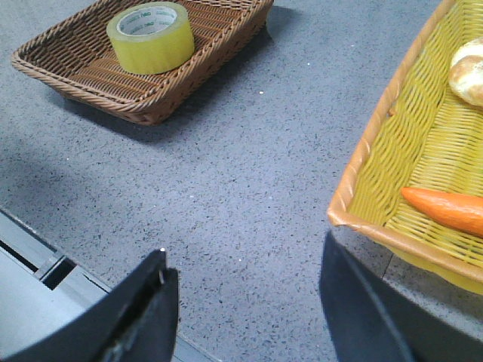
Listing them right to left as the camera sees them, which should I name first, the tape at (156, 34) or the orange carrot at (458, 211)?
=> The orange carrot
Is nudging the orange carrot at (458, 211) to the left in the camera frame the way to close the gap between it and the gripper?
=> Yes
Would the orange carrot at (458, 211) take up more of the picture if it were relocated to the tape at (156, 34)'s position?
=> No
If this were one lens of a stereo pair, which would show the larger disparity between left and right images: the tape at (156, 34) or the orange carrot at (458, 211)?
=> The orange carrot
